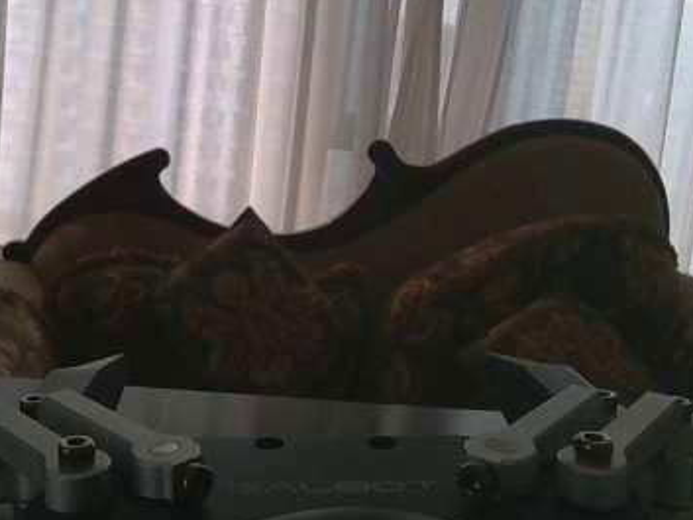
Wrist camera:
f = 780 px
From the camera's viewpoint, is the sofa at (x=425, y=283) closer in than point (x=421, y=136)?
Yes

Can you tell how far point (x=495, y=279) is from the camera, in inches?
About 70.9 in

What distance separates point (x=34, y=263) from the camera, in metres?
About 1.774 m

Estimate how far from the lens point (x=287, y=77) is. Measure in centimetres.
About 247.3 cm

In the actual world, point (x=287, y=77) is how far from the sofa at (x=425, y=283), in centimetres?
About 99.5 cm

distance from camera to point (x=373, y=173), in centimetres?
About 196.4 cm

